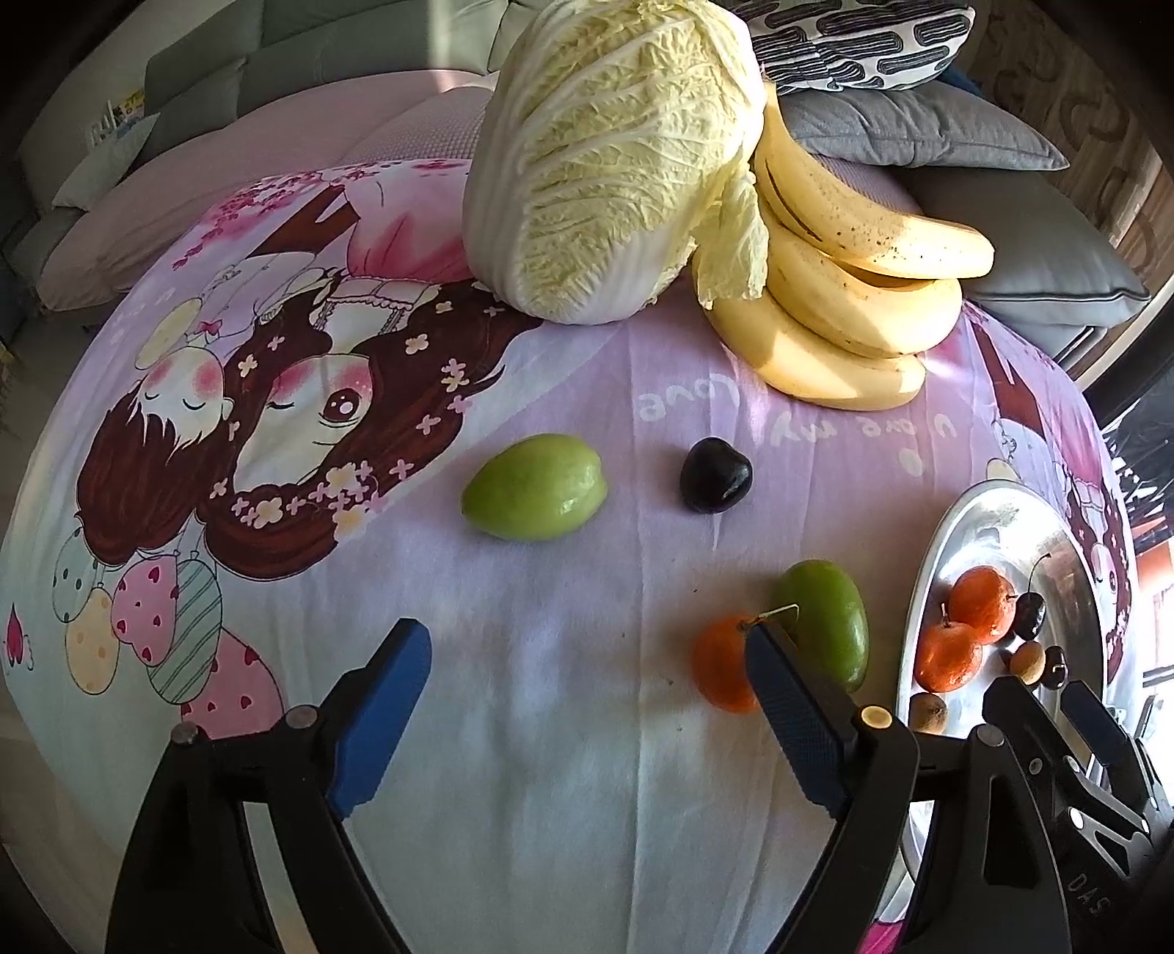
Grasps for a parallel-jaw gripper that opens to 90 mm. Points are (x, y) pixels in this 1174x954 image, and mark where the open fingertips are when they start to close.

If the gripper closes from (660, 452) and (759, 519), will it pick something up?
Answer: Yes

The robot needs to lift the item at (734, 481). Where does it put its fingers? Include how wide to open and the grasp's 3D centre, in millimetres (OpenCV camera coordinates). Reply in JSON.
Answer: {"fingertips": [[661, 449], [758, 522]], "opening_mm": 52, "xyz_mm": [52, -8, 184]}

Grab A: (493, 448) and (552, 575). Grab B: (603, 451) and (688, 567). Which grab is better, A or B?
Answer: A

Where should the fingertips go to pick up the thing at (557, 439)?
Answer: [[505, 444], [568, 567]]

